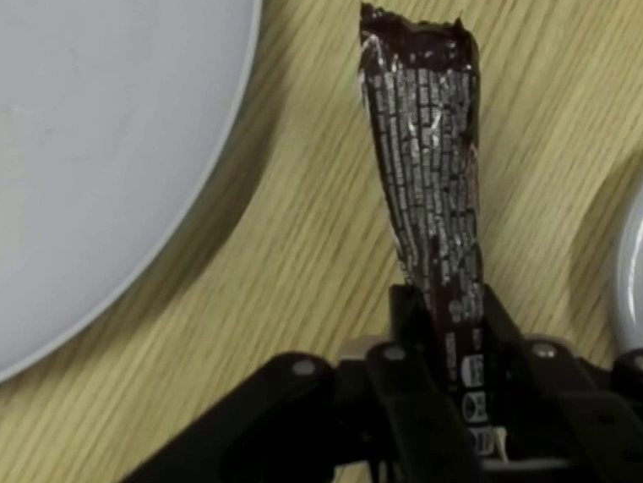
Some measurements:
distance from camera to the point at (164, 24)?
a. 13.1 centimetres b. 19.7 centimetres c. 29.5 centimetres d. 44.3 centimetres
b. 19.7 centimetres
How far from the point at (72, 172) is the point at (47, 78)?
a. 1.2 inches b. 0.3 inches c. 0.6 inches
a. 1.2 inches
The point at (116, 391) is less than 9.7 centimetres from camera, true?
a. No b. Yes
a. No
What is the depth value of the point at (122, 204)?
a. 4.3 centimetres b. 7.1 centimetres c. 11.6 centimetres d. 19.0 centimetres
d. 19.0 centimetres
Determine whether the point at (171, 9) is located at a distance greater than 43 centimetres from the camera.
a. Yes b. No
b. No
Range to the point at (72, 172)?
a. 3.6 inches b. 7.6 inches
b. 7.6 inches
